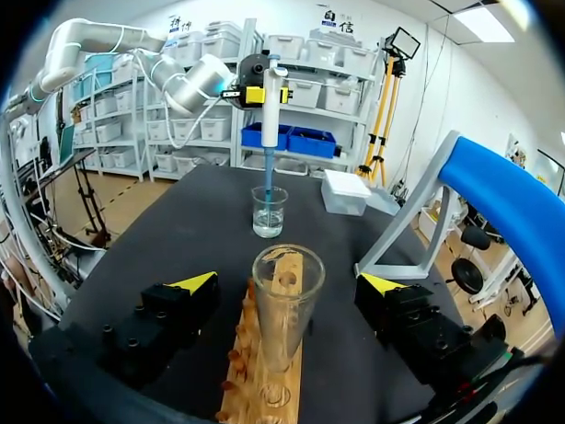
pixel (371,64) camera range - 117.8 cm
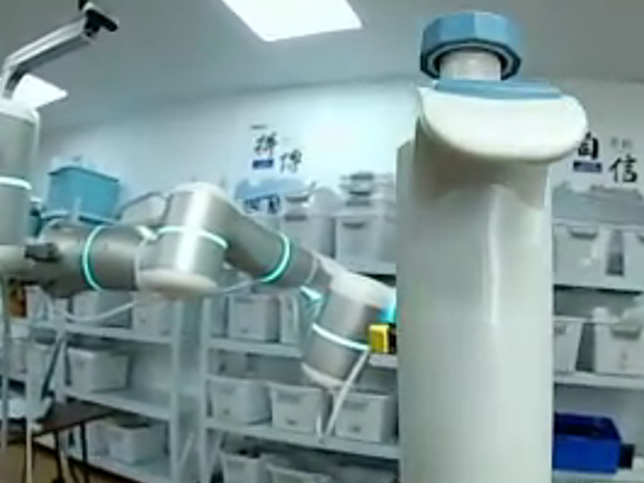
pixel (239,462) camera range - 253.3 cm
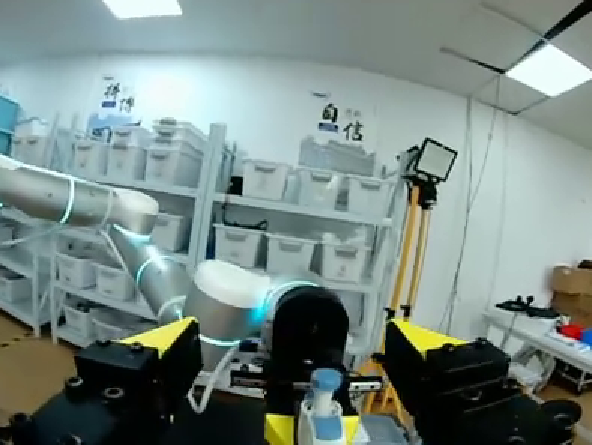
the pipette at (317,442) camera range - 14.3 cm
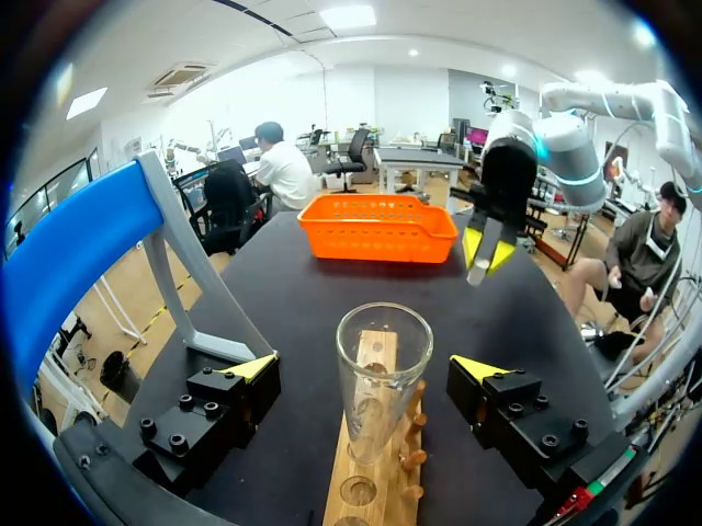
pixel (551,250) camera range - 177.9 cm
